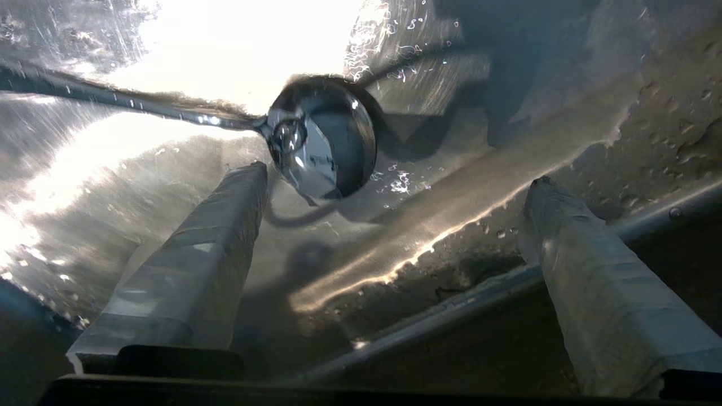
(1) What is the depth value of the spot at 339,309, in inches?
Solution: About 8.6 inches.
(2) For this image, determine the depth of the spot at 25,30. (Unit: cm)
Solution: The depth is 15.1 centimetres.
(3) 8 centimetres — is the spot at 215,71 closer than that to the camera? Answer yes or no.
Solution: No
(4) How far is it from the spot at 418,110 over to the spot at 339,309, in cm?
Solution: About 12.5 centimetres.
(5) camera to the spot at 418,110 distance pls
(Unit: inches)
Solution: 6.3 inches from the camera.
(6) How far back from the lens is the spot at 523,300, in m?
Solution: I'd estimate 0.191 metres.
